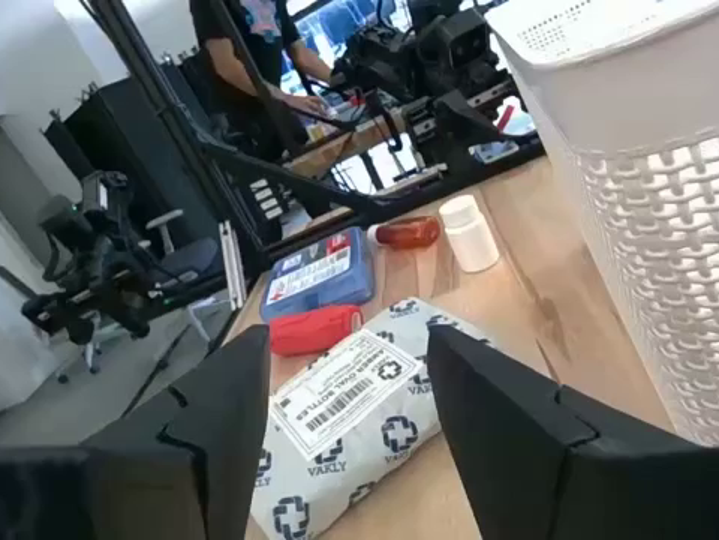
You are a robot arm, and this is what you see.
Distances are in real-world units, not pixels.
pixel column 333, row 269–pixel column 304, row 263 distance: 7 centimetres
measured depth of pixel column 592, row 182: 13 centimetres
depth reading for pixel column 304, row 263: 62 centimetres
